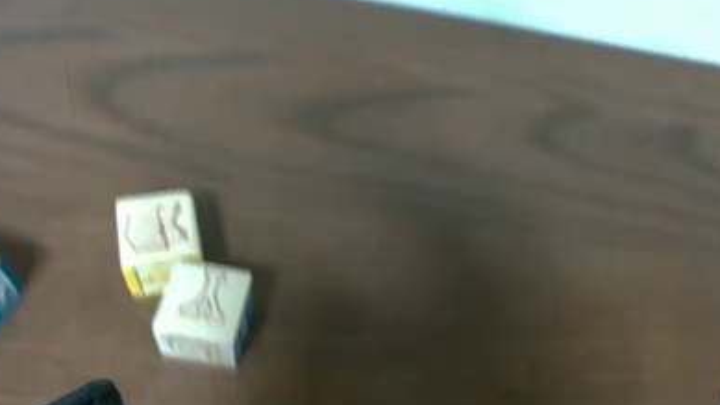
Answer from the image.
1. Give an estimate of the distance between the spot at <217, 254> and the spot at <445, 67>.
[A] 362 millimetres [B] 181 millimetres
[B] 181 millimetres
2. What distance separates the spot at <156, 352> from the camera?
[A] 621 millimetres [B] 394 millimetres [C] 250 millimetres
[C] 250 millimetres
3. Let me know the depth of the spot at <445, 67>.
[A] 106 millimetres [B] 197 millimetres [C] 57 millimetres [D] 366 millimetres
[D] 366 millimetres
4. The spot at <528, 326> and the spot at <322, 54>: which is further from the camera?
[A] the spot at <322, 54> [B] the spot at <528, 326>
[A] the spot at <322, 54>
5. What's the depth to the spot at <267, 95>?
[A] 332 millimetres [B] 486 millimetres [C] 227 millimetres [D] 155 millimetres
[A] 332 millimetres
6. What is the true 3D distance from the spot at <267, 95> to the spot at <528, 326>?
[A] 345 millimetres [B] 183 millimetres [C] 97 millimetres
[B] 183 millimetres
7. At what distance from the camera does the spot at <217, 254> appear?
[A] 277 millimetres [B] 2797 millimetres [C] 1295 millimetres [D] 599 millimetres
[A] 277 millimetres
8. how far apart the spot at <156, 352> and the spot at <322, 54>
[A] 191 millimetres [B] 326 millimetres [C] 556 millimetres [D] 949 millimetres
[A] 191 millimetres
